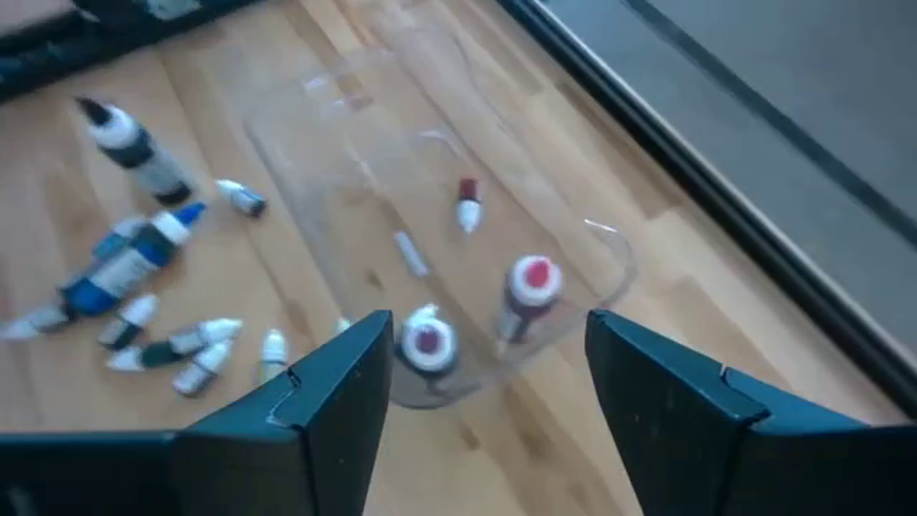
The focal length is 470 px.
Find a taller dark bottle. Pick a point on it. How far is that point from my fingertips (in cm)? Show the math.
Where the fingertips would meet: at (502, 337), depth ≈ 10.9 cm
Taller dark bottle: at (122, 138), depth ≈ 33.8 cm
Forward = object depth − fingertip depth = 33.8 − 10.9 = 22.9 cm
Right of the fingertips ≈ -25.5 cm
Down from the fingertips ≈ -10.5 cm
Straight-line distance = √(forward² + right² + down²) = √(22.9² + (-25.5)² + (-10.5)²) = 35.8 cm
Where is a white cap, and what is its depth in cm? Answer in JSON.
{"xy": [138, 313], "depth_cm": 36.0}
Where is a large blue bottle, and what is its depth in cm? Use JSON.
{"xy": [96, 291], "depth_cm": 35.0}
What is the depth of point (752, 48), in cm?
177.3
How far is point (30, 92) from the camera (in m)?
0.47
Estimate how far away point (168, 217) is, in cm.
37.7
